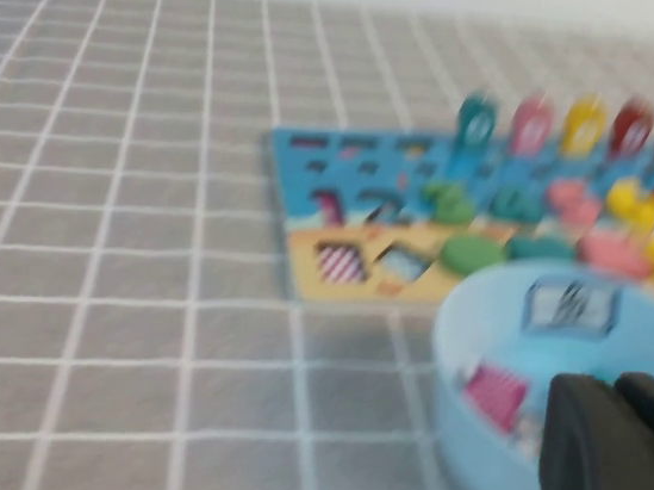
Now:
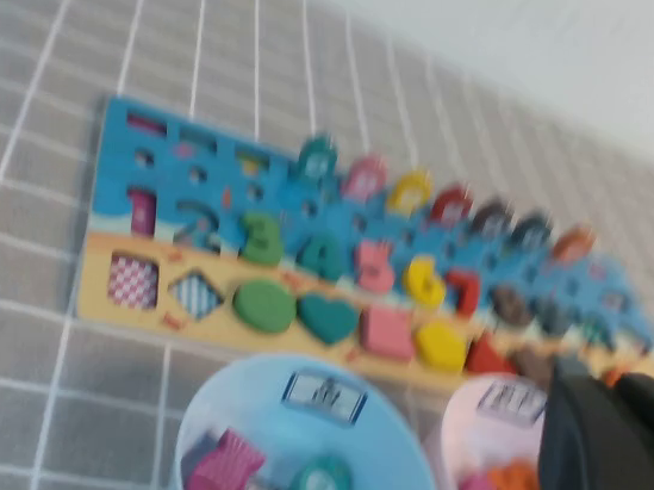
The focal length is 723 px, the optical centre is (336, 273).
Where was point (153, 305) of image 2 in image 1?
[365, 279]
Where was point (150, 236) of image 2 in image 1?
[342, 227]
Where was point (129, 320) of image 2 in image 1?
[348, 293]
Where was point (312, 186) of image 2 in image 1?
[480, 151]
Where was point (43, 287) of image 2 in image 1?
[262, 285]
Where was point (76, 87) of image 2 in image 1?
[240, 132]
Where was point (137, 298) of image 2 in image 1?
[351, 275]
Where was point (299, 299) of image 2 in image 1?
[508, 242]
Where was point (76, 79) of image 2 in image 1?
[238, 126]
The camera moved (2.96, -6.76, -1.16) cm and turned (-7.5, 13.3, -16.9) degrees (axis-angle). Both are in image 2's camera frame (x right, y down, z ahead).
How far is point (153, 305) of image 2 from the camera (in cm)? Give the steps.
In image 1: (365, 279)
Lens distortion: small
Without the rotation = (365, 279) rotated by (7.5, -13.3, 16.9) degrees = (208, 167)
Disparity in y = 167 - 305 = -138 px
Pixels from centre = 167 - 273 = -106 px
Depth = (focal length × move down - pixels from centre × move ahead) / disparity = (723 × (-6.76) - (-106) × (-1.16)) / (-138) = (-4887.48 - 122.96) / (-138) = -5010.44 / (-138) = 36.3 cm
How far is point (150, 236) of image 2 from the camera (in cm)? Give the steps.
In image 1: (342, 227)
Lens distortion: small
Without the rotation = (342, 227) rotated by (7.5, -13.3, 16.9) degrees = (201, 108)
Disparity in y = 108 - 236 = -128 px
Pixels from centre = 108 - 273 = -165 px
Depth = (focal length × move down - pixels from centre × move ahead) / disparity = (723 × (-6.76) - (-165) × (-1.16)) / (-128) = (-4887.48 - 191.4) / (-128) = -5078.88 / (-128) = 39.7 cm
